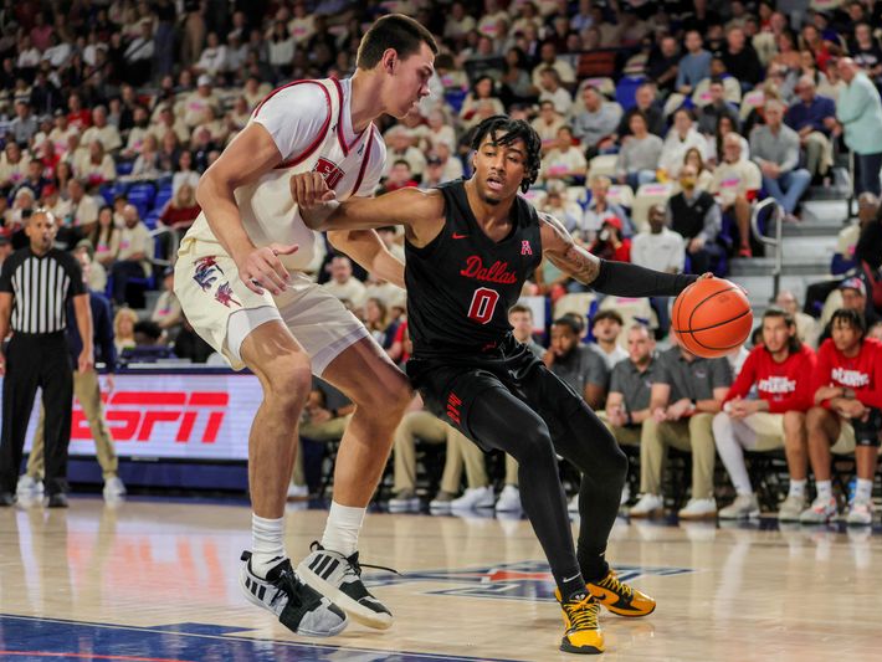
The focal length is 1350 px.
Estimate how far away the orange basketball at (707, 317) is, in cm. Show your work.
Edge pixels: (671, 318), (753, 318)
Real size ≈ 29.4 cm
Size in pixels = 753 - 671 = 82 px
Depth = focal length * real size / size in pixels = 1350 * 29.4 / 82 = 484.0 cm
